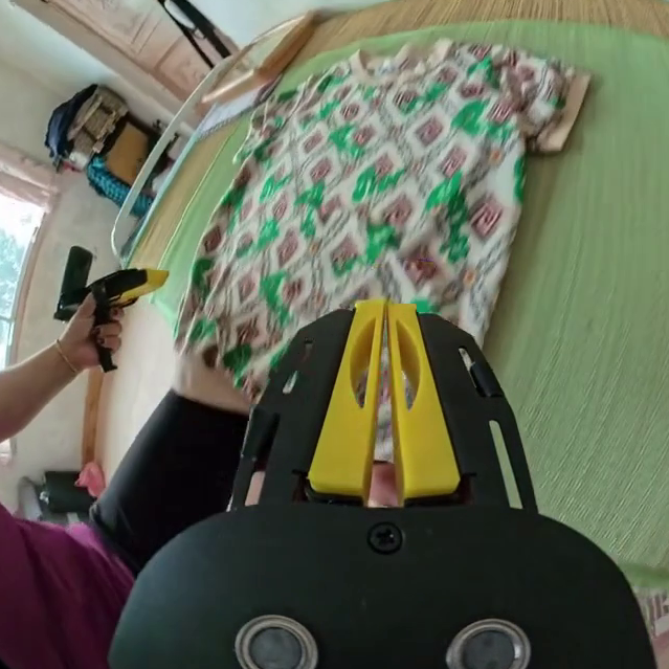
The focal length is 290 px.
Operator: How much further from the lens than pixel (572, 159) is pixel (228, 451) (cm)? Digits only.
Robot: 21.1
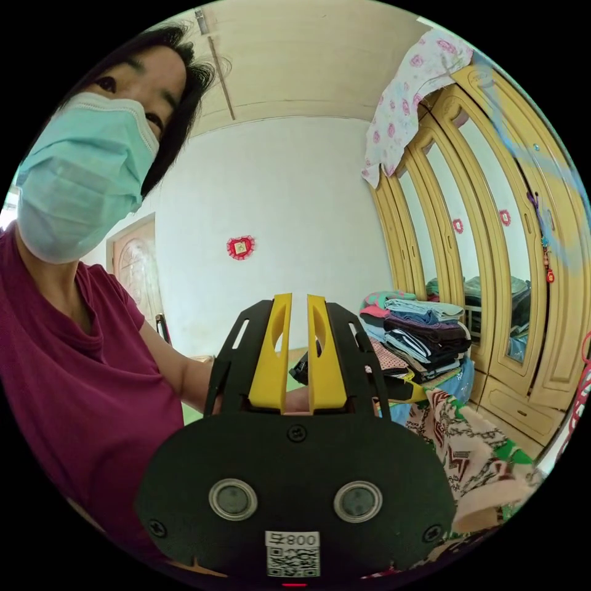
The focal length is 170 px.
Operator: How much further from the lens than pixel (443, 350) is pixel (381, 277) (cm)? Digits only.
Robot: 132.9
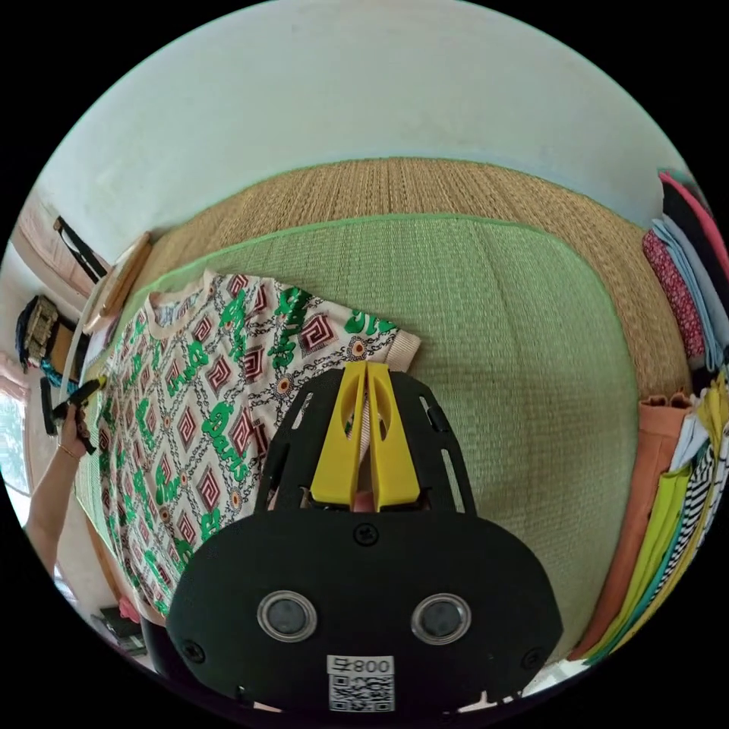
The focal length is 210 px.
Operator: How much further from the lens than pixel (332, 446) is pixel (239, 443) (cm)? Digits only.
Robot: 12.9
